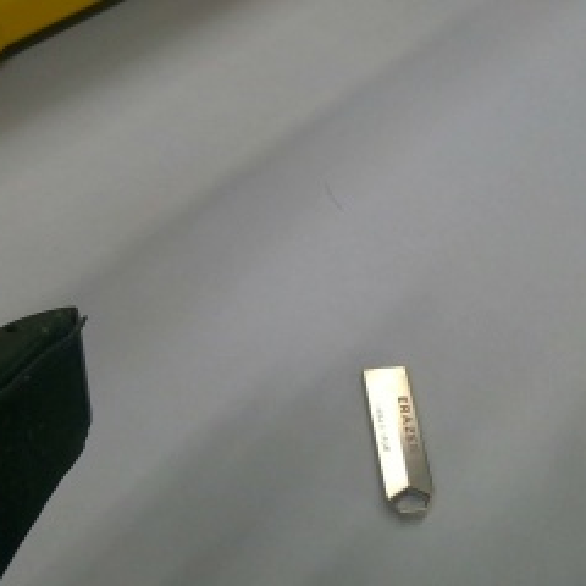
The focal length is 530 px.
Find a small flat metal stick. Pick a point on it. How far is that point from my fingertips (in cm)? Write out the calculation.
Where the fingertips would meet: at (331, 328), depth ≈ 11.4 cm
Small flat metal stick: at (396, 438), depth ≈ 13.6 cm
Forward = object depth − fingertip depth = 13.6 − 11.4 = 2.2 cm
Right of the fingertips ≈ 1.9 cm
Down from the fingertips ≈ 3.0 cm
Distance = √(forward² + right² + down²) = √(2.2² + 1.9² + 3.0²) = 4.2 cm
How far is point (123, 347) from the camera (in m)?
0.15
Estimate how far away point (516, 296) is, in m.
0.16
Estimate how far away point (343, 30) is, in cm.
22.7
